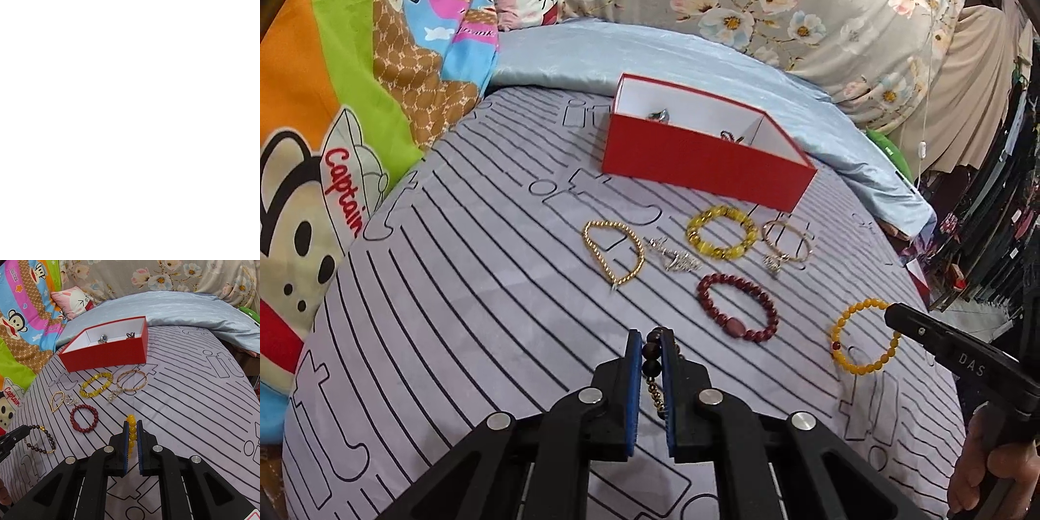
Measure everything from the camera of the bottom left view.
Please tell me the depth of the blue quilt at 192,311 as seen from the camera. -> approx. 42.8 centimeters
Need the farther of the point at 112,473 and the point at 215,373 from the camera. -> the point at 215,373
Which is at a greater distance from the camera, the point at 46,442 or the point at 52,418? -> the point at 52,418
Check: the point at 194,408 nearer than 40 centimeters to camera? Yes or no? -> yes
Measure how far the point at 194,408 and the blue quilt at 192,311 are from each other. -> approx. 49.5 centimeters
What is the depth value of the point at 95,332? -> approx. 40.7 centimeters
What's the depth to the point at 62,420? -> approx. 22.3 centimeters
